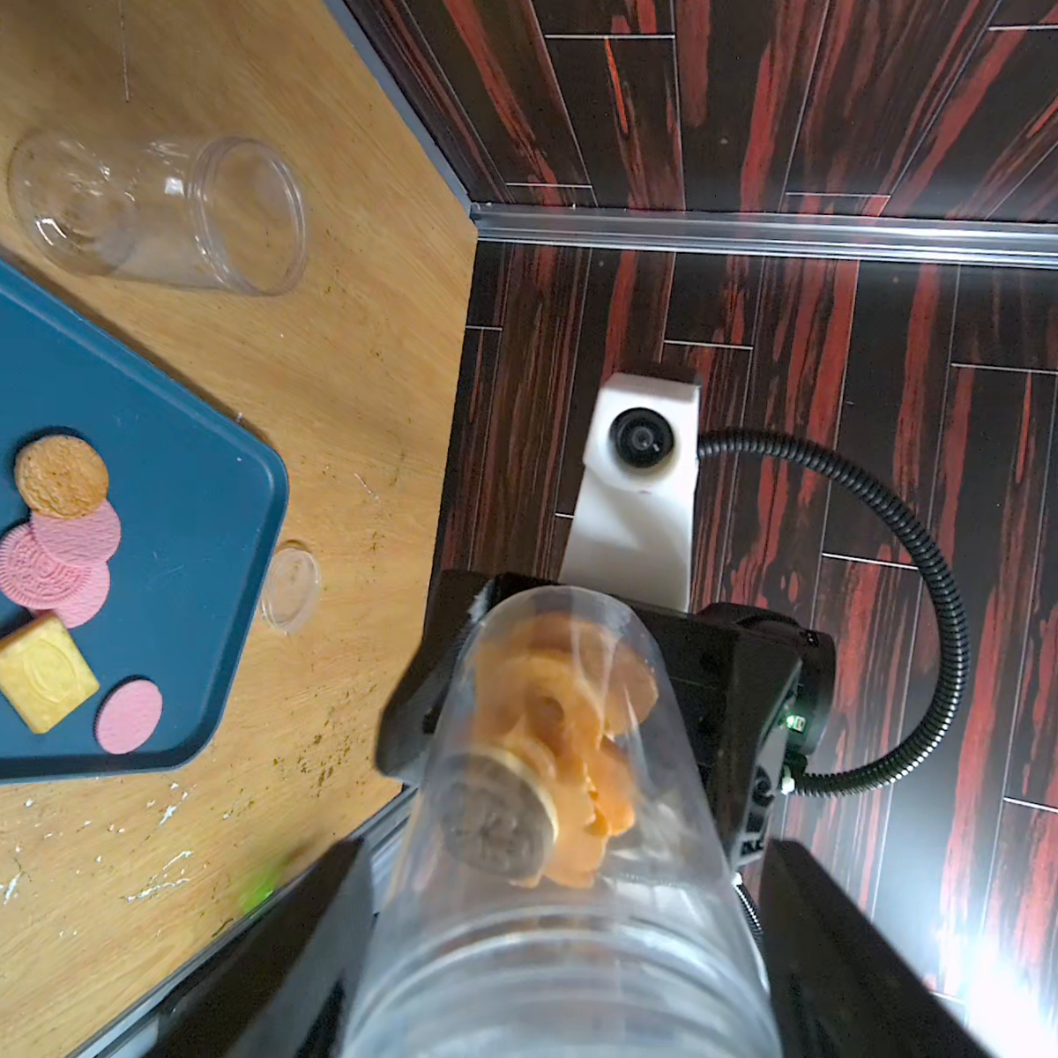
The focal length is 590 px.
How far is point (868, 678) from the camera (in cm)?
69.7
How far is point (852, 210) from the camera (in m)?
0.683
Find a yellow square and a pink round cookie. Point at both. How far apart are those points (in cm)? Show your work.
Yellow square: at (38, 670), depth ≈ 30.9 cm
Pink round cookie: at (79, 541), depth ≈ 32.2 cm
Offset across the image ≈ 6.4 cm
Depth offset = 32.2 - 30.9 = 1.3 cm
Distance = √(offset across the image² + depth offset²) = √(6.4² + 1.3²) = 6.5 cm
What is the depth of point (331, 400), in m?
0.539
